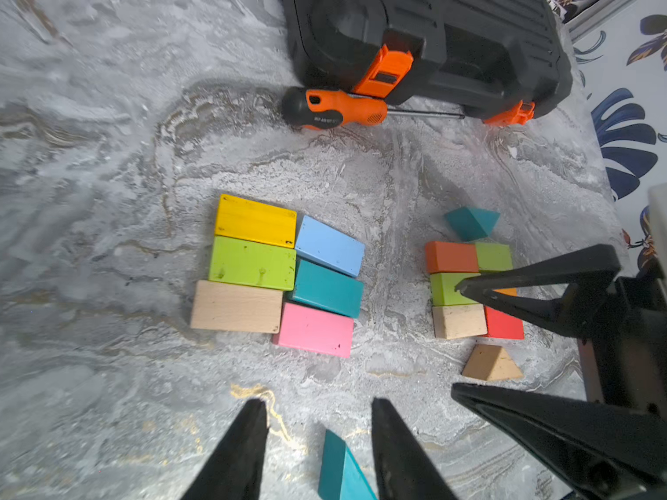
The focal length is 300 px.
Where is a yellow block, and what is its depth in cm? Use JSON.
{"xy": [248, 220], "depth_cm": 17.8}
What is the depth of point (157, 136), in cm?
17.4
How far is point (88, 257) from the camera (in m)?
0.148
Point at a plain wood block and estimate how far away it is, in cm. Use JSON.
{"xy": [231, 306], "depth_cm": 16.6}
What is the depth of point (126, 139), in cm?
16.6
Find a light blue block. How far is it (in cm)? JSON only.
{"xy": [333, 250], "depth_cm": 19.9}
